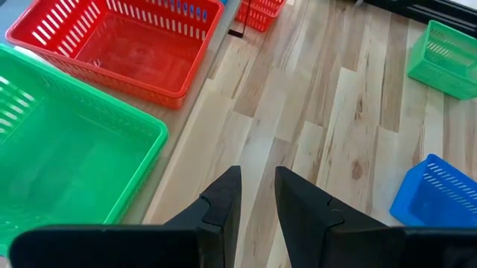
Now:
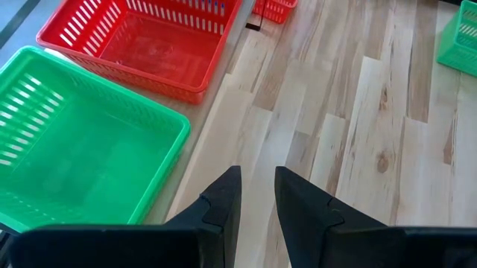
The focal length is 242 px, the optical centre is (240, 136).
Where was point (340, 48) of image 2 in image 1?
[319, 59]
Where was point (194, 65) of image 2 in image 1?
[175, 70]
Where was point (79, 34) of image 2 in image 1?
[54, 33]
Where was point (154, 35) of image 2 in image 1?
[135, 38]
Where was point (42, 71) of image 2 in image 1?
[11, 69]
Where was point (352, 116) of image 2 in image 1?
[330, 124]
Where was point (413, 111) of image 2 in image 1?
[385, 121]
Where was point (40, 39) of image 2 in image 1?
[10, 36]
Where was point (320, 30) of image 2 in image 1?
[301, 40]
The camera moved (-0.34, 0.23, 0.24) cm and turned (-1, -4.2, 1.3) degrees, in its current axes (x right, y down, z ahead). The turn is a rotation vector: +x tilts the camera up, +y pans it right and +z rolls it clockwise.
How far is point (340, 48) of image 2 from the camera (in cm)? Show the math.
Same point in image 1: (319, 59)
Lens distortion: small
Corrected for the turn = (319, 59) rotated by (1, 4.2, -1.3) degrees = (338, 50)
Parallax in x = 338 - 340 = -2 px, too small to triangulate
Depth by eye ≈ 46.7 cm
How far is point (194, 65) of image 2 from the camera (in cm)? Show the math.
Same point in image 1: (175, 70)
Lens distortion: small
Corrected for the turn = (175, 70) rotated by (1, 4.2, -1.3) degrees = (192, 68)
Parallax in y = 68 - 65 = 3 px, too small to triangulate
Depth by eye ≈ 27.1 cm
